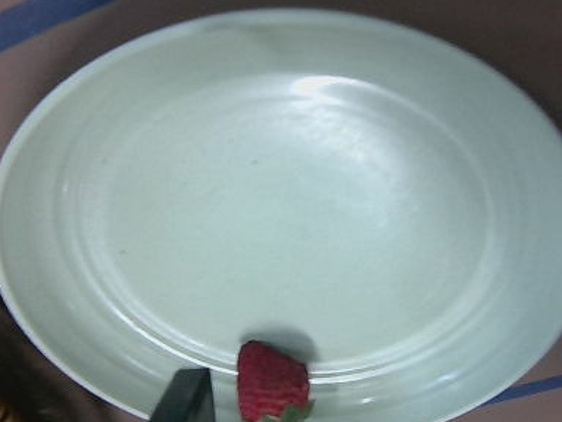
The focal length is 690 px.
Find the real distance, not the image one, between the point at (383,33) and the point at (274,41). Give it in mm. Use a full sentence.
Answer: Going straight from the point at (383,33) to the point at (274,41) covers 30 mm.
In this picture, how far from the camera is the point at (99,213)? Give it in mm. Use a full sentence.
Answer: The z-distance from the camera to the point at (99,213) is 240 mm.
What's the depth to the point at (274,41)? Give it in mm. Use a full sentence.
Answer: Seen from the camera, the point at (274,41) lies at a depth of 184 mm.
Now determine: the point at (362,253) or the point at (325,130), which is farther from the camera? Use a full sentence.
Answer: Between the point at (325,130) and the point at (362,253), the one that lies farther from the camera is the point at (362,253).
